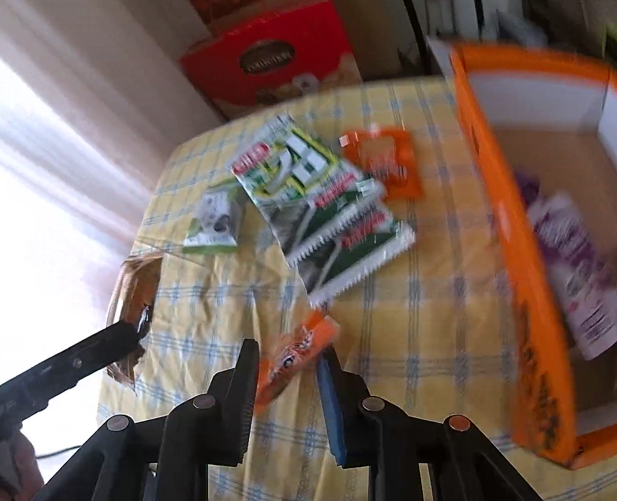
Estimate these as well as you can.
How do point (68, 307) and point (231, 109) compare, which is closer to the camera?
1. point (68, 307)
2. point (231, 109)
1
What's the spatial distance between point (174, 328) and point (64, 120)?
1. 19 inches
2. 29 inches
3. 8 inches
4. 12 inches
4
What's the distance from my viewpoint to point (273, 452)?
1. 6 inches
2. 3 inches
1
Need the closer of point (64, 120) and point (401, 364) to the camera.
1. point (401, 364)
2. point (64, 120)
1
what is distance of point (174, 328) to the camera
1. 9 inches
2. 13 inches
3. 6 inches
1
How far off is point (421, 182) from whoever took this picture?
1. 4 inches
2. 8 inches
2
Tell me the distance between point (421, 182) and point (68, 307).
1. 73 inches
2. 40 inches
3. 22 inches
3
